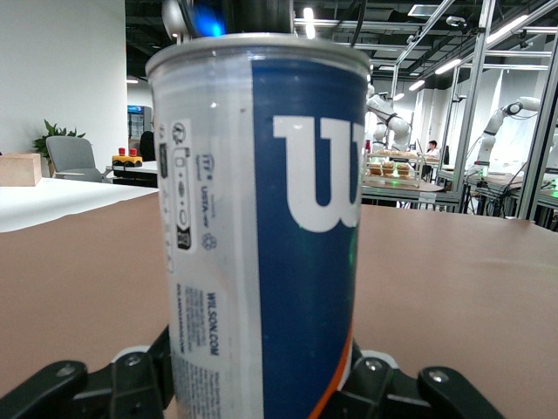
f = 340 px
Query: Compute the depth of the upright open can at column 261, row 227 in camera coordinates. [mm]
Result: 89
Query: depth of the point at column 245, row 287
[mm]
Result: 92
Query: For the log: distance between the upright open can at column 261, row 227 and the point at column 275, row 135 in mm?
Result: 24
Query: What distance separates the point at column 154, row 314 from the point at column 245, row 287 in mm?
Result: 310
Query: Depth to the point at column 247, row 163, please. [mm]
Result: 86
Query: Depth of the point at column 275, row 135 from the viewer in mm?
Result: 84
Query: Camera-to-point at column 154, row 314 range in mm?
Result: 361
